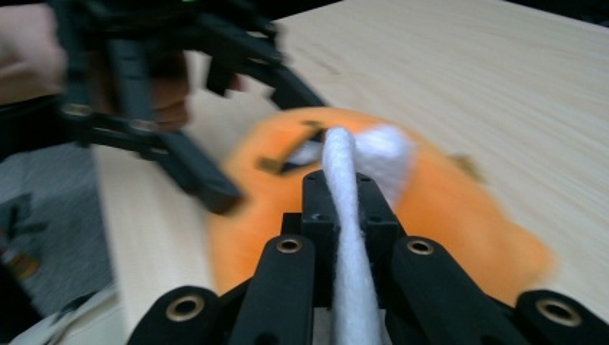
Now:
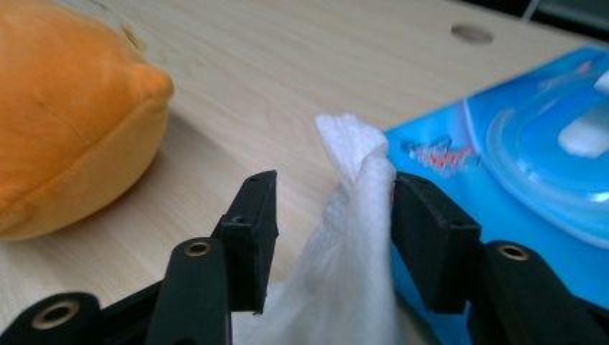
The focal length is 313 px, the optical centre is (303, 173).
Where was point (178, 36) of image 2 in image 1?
[418, 115]
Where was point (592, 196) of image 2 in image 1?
out of view
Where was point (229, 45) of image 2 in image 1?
[482, 134]
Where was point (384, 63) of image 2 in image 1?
out of view
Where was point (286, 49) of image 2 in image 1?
[563, 150]
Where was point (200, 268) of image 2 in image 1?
on the gripper
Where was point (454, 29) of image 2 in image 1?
out of view
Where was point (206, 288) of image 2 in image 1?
on the gripper
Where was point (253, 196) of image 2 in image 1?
on the gripper
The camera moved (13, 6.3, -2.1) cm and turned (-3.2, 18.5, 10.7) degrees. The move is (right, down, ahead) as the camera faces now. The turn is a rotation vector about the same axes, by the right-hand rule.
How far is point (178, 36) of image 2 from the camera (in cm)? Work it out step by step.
Match in image 1: (418, 115)
Lens distortion: small
Corrected for the turn = (418, 115) rotated by (3.2, -18.5, -10.7) degrees = (300, 90)
Shift in x = 300 - 178 = 122 px
Pixels from centre = 300 - 303 = -3 px
Depth = (focal length · move right - pixels from centre · move ahead) / shift = (313 · 13 - (-3) · (-2.1)) / 122 = (4069 - 6.3) / 122 = 4062.7 / 122 = 33.3 cm
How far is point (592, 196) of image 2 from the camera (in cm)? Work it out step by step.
Match in image 1: out of view, so can't triangulate
Depth ≈ 13.1 cm
